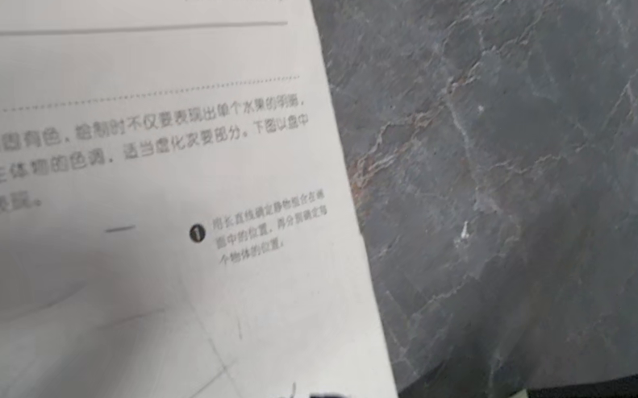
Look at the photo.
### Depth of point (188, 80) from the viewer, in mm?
approximately 138 mm

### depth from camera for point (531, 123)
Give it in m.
approximately 0.239 m

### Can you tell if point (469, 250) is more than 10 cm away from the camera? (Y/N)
Y

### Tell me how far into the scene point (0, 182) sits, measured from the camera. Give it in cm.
approximately 11.0 cm

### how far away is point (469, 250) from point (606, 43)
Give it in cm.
approximately 15.3 cm

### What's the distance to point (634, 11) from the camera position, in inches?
approximately 12.0 in

